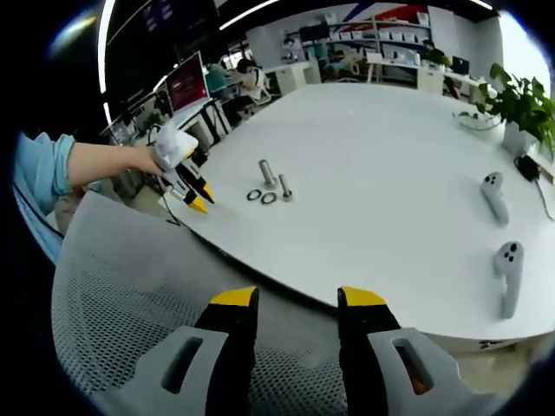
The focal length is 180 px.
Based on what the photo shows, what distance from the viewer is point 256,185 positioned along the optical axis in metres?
0.428

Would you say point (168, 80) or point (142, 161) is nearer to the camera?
point (142, 161)

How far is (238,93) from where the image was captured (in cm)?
218.9

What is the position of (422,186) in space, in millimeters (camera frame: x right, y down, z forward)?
(269, -44, 298)

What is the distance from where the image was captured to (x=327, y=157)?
1.420 ft

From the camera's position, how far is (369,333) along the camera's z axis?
0.193ft

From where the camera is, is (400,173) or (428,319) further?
(400,173)

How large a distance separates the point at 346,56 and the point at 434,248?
16.789 ft

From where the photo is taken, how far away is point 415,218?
26.1cm

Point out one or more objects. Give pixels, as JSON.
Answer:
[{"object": "potted green plant", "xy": [520, 108]}, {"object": "blue sleeve", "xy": [39, 169]}]

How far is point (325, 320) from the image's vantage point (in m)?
0.206

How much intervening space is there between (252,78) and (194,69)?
6.243ft

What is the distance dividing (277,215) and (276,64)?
6.415m

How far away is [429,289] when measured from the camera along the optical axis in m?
0.183

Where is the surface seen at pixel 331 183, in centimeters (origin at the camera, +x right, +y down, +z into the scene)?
(8.6, -5.1, 36.7)

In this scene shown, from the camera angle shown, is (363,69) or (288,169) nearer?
(288,169)

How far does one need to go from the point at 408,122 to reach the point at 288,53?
6.100 m

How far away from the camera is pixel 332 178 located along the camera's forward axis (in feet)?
1.238
